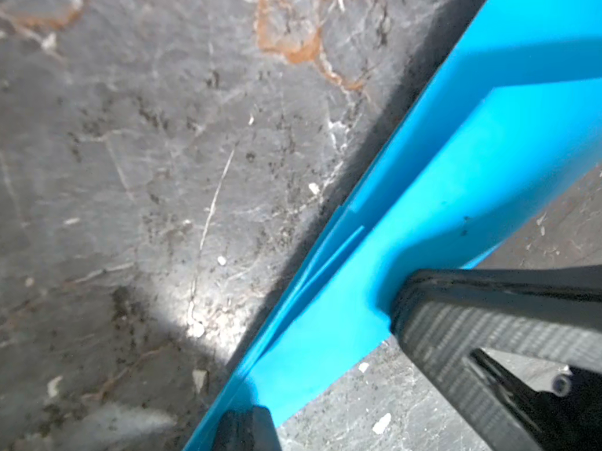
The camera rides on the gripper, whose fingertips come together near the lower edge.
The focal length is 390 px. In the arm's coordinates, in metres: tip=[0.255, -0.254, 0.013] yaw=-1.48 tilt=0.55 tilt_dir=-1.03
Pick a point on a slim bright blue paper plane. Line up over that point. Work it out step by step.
Slim bright blue paper plane: at (410, 221)
Spot straight below the gripper: (234, 427)
Gap right in the image ≈ 0.045 m
Gap up in the image ≈ 0.047 m
Image right, in the arm's axes = (cos(yaw), sin(yaw)) = (cos(-1.48), sin(-1.48)) = (0.091, -0.996)
Image up, in the arm's axes = (-sin(yaw), cos(yaw)) = (0.996, 0.091)
Move = gap right · image right + gap up · image up = 0.045 · (0.091, -0.996) + 0.047 · (0.996, 0.091) = (0.051, -0.041) m
Goal = tip + move = (0.255, -0.254) + (0.051, -0.041) = (0.306, -0.295) m
Length of the move = √(0.051² + (-0.041)²) = 0.065 m
Lined up before moving (within 0.02 m)? 0.065 ≥ 0.02, so no
